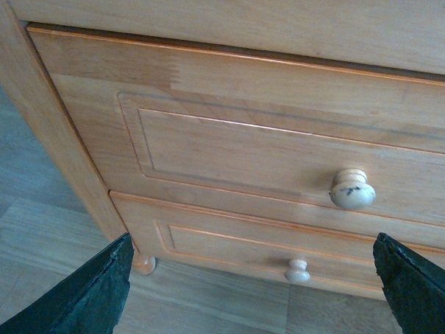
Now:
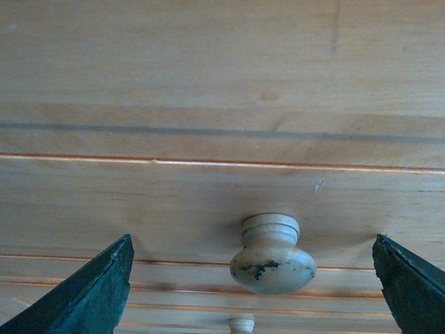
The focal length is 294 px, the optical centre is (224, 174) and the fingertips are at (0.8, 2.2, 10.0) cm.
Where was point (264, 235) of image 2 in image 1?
[349, 177]
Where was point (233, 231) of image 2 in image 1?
[330, 178]
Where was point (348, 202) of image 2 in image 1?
[395, 166]
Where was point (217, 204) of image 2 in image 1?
[330, 160]
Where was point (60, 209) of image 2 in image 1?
[247, 154]
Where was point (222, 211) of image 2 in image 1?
[331, 164]
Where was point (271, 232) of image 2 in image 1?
[353, 177]
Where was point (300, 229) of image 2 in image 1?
[366, 180]
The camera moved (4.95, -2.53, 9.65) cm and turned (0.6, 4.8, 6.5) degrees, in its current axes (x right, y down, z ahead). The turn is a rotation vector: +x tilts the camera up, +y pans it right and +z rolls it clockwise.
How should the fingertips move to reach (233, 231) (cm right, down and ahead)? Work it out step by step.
Same point in image 1: (330, 178)
Lens distortion: small
With the camera's turn undone = (330, 178) rotated by (-0.6, -4.8, -6.5) degrees = (303, 171)
Disparity in x = 303 − 233 = 70 px
Pixels from centre = 303 − 224 = 79 px
Depth = (focal length × move right − pixels from centre × move ahead) / disparity = (294 × 4.95 − 79 × 9.65) / 70 = (1455.3 − 762.35) / 70 = 692.95 / 70 = 9.9 cm
Right of the camera = (x − centre x) × depth / focal length = (233 − 224) × 9.9 / 294 = 0.3 cm
Down from the camera = (y − centre y) × depth / focal length = (231 − 174) × 9.9 / 294 = 1.9 cm
From the fingertips = (right, down, depth) − fingertips = (0.3, 1.9, 9.9) − (0.8, 2.2, 10.0) = (-0.5, -0.3, -0.1) cm
Is that point where the fingertips would close? yes
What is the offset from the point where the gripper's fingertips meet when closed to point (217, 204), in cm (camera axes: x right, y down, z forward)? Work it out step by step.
Same point in image 1: (330, 160)
Lens distortion: small
With the camera's turn undone = (330, 160) rotated by (-0.6, -4.8, -6.5) degrees = (301, 153)
Disparity in x = 301 − 217 = 84 px
Pixels from centre = 301 − 224 = 77 px
Depth = (focal length × move right − pixels from centre × move ahead) / disparity = (294 × 4.95 − 77 × 9.65) / 84 = (1455.3 − 743.05) / 84 = 712.25 / 84 = 8.5 cm
Right of the camera = (x − centre x) × depth / focal length = (217 − 224) × 8.5 / 294 = -0.2 cm
Down from the camera = (y − centre y) × depth / focal length = (204 − 174) × 8.5 / 294 = 0.9 cm
From the fingertips = (right, down, depth) − fingertips = (-0.2, 0.9, 8.5) − (0.8, 2.2, 10.0) = (-1.0, -1.3, -1.5) cm
Is that point where the fingertips would close? no
